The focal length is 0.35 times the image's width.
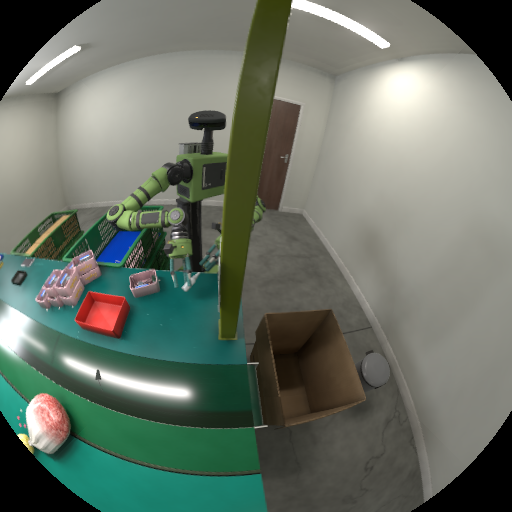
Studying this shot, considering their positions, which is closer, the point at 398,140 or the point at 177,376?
the point at 177,376

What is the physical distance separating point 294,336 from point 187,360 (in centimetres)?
74.9

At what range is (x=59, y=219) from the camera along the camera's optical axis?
0.914 meters

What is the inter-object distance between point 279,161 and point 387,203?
76.58 inches

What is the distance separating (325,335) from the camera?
896 mm

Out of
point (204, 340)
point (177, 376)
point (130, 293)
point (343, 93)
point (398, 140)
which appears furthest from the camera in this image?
point (343, 93)

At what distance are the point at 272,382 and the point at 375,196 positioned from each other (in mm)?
1897

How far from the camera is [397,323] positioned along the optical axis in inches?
46.58

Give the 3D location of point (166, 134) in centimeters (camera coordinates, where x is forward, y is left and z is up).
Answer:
(217.9, 143.5, 194.8)

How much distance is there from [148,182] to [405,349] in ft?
6.894

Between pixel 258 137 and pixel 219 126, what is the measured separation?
657mm

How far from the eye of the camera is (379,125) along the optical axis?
4.154ft

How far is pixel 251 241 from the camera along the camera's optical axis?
92.84 inches

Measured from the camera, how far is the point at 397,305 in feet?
4.010

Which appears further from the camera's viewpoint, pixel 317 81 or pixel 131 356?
pixel 317 81

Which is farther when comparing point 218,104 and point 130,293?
point 218,104

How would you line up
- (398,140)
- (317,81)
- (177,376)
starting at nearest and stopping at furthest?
(177,376), (398,140), (317,81)

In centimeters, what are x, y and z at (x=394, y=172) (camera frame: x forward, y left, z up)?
(123.3, -132.4, 79.8)

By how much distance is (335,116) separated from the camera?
2030 millimetres

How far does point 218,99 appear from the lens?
1.962 meters

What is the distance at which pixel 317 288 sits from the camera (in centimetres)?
184.2

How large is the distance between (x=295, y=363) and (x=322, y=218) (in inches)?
86.33

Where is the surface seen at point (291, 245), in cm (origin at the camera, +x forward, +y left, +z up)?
(243.1, -48.6, 14.4)
